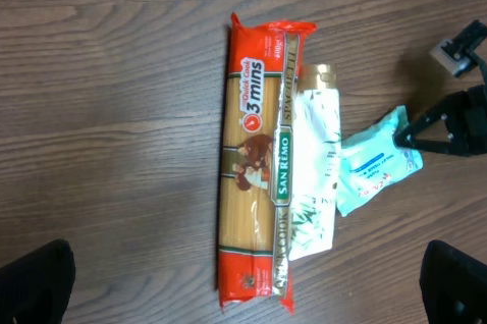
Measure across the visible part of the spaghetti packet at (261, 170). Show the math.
Physical span ≈ 28.2 cm
Edges: (252, 298), (273, 22)
Span in pixels = √((273 − 252)² + (298 − 22)²) = 277 px
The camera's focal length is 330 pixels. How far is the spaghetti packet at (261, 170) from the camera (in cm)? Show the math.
Depth = focal length × physical span / span in pixels = 330 × 28.2 / 277 = 33.6 cm
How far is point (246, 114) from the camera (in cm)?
33.8
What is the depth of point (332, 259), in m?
0.398
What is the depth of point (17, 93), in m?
0.317
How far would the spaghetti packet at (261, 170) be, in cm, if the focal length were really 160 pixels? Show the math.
Depth = focal length × physical span / span in pixels = 160 × 28.2 / 277 = 16.3 cm
